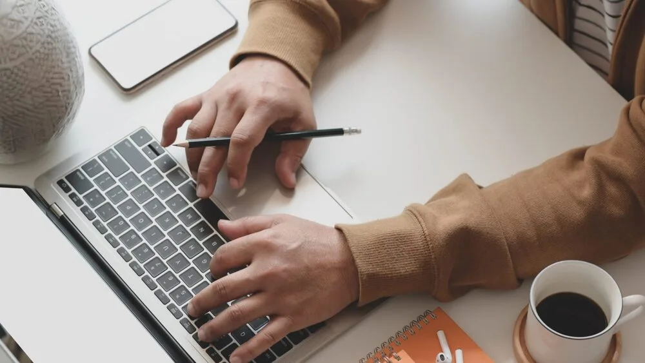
The breadth of the black pencil is about 8 mm.
Relative to the camera, the black coffee sits at a depth of 1055 mm.
Measured along its longest side, the black coffee is about 62 mm.
